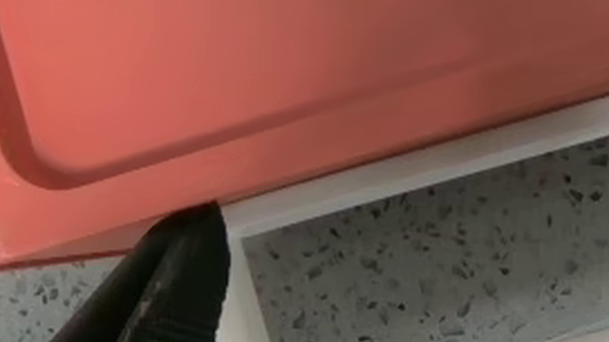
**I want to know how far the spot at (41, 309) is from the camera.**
209 millimeters

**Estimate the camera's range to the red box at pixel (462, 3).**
106 millimeters

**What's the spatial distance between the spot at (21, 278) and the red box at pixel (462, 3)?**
154 millimeters

